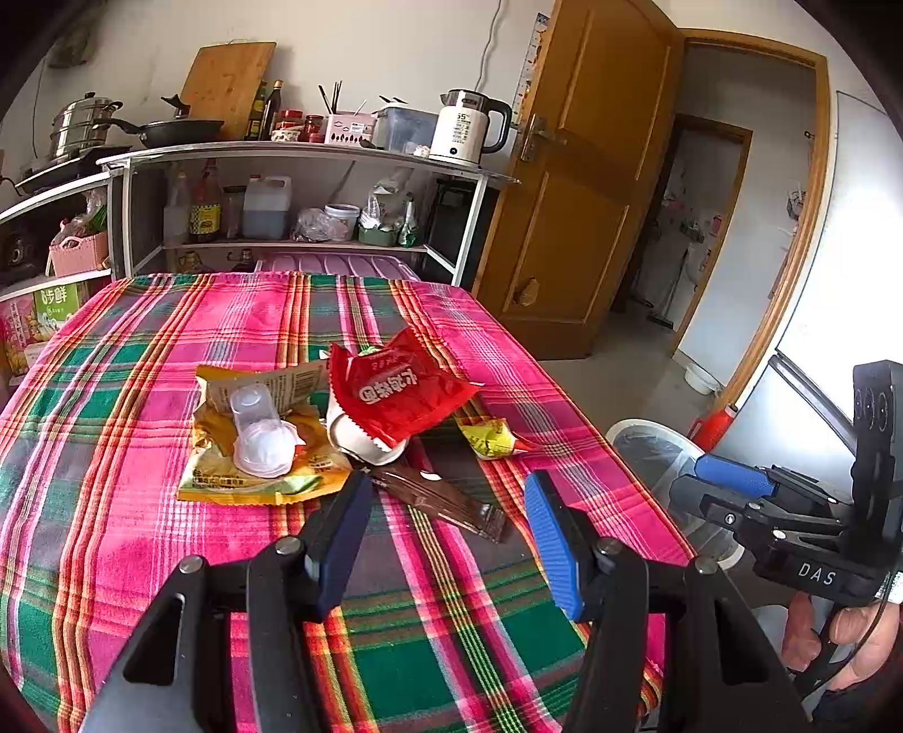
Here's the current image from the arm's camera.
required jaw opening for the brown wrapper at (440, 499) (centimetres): 2.4
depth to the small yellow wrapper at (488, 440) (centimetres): 22.0
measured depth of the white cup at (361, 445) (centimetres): 20.5
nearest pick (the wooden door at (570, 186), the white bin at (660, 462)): white bin
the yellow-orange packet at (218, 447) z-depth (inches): 6.9
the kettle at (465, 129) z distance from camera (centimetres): 74.9
